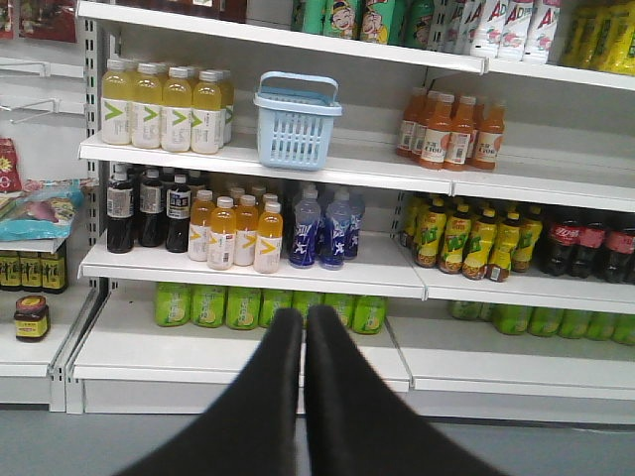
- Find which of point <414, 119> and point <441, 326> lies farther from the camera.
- point <441, 326>
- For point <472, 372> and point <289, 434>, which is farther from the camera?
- point <472, 372>
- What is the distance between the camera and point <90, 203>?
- around 4.8 ft
